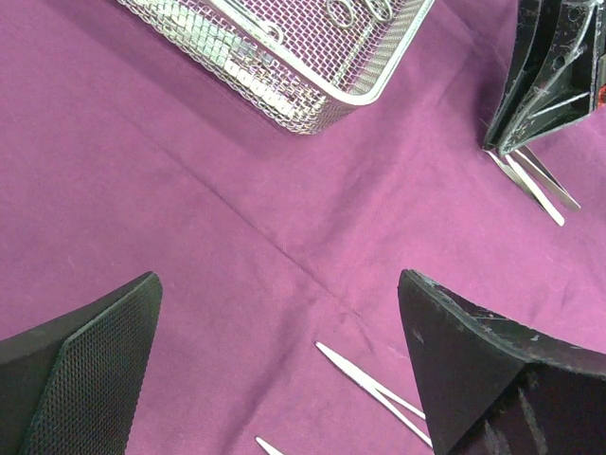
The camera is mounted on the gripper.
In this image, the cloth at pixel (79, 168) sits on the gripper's left.
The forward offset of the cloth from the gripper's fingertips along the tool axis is 10.0 cm.
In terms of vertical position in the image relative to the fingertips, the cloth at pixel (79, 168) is further up.
